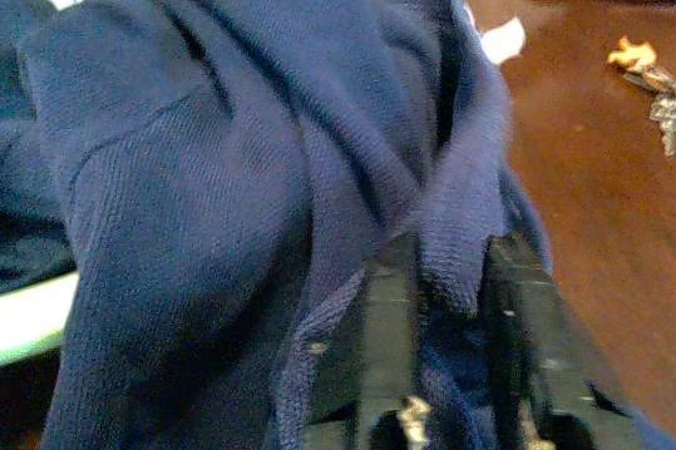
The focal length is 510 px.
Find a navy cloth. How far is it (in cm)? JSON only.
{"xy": [248, 120], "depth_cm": 10.8}
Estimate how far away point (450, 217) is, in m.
0.087
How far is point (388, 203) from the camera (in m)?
0.105
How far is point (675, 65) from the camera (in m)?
0.361
